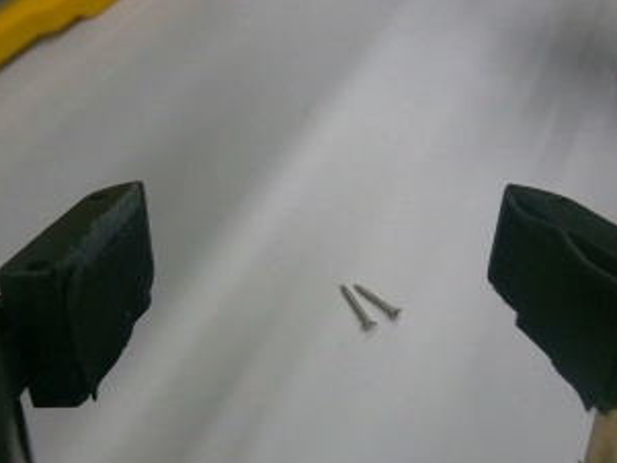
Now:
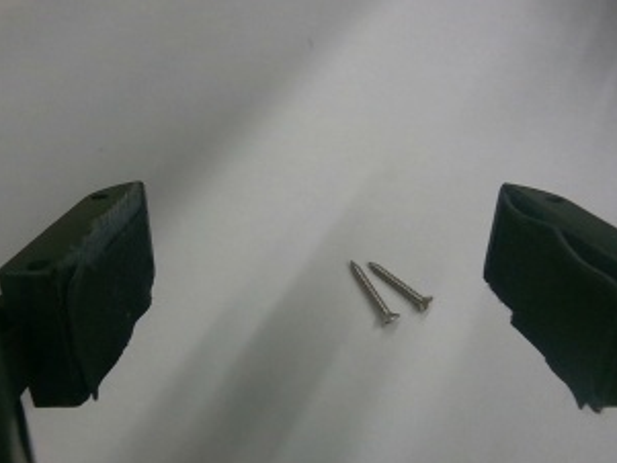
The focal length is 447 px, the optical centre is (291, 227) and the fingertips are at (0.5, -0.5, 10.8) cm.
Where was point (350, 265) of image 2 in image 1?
[341, 287]
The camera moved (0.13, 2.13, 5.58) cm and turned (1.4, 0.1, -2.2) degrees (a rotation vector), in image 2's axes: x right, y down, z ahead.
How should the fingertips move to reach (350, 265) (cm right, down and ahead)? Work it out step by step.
Same point in image 1: (341, 287)
Lens distortion: small
With the camera's turn undone = (341, 287) rotated by (-1.4, -0.1, 2.2) degrees = (338, 300)
Disparity in y = 300 - 265 = 35 px
Pixels from centre = 300 - 227 = 73 px
Depth = (focal length * move down - pixels from centre * move ahead) / disparity = (447 * 2.13 - 73 * 5.58) / 35 = (952.11 - 407.34) / 35 = 544.77 / 35 = 15.6 cm
Right of the camera = (x - centre x) * depth / focal length = (350 - 291) * 15.6 / 447 = 2.1 cm
Down from the camera = (y - centre y) * depth / focal length = (265 - 227) * 15.6 / 447 = 1.3 cm
From the fingertips = (right, down, depth) - fingertips = (2.1, 1.3, 15.6) - (0.5, -0.5, 10.8) = (1.6, 1.8, 4.8) cm
If I closed now, would that point be between the fingertips? no
